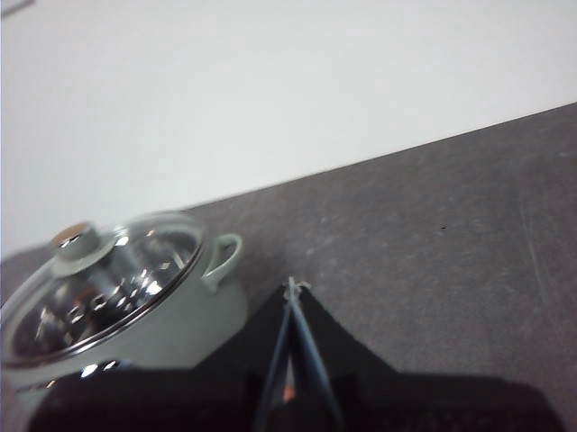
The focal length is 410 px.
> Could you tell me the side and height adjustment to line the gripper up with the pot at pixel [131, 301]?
left by 7.9 inches, then down by 8.1 inches
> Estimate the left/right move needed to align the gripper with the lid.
left by 8.9 inches
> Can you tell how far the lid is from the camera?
18.9 inches
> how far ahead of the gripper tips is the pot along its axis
12.2 inches
